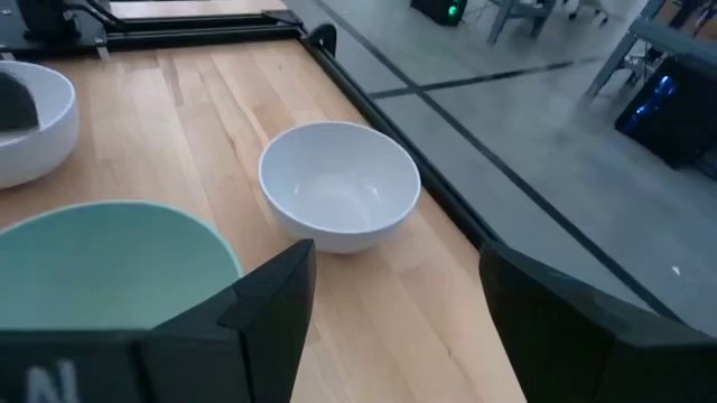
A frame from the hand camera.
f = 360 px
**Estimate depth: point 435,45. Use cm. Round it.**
278 centimeters

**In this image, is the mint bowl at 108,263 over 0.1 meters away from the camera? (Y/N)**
Y

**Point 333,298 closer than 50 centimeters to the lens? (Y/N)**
Y

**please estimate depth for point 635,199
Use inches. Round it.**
76 inches

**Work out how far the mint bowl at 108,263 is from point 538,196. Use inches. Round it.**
74 inches

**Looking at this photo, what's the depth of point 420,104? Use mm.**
2169 millimeters

